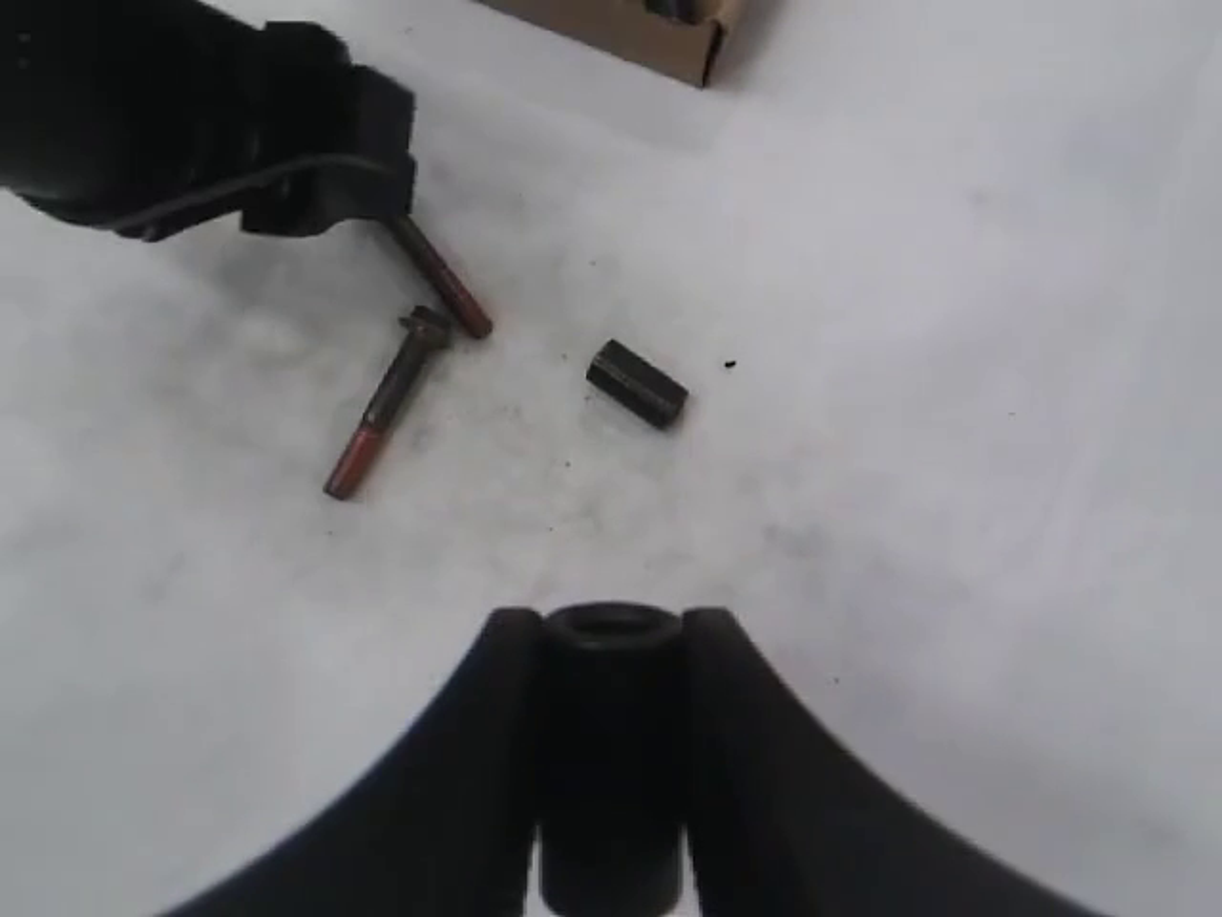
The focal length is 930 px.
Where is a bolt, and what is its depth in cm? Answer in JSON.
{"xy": [426, 325], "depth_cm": 32.8}
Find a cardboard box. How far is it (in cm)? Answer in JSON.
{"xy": [676, 48], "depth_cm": 34.7}
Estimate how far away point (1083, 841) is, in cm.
30.5
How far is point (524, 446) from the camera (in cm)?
33.3
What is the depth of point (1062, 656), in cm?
31.8
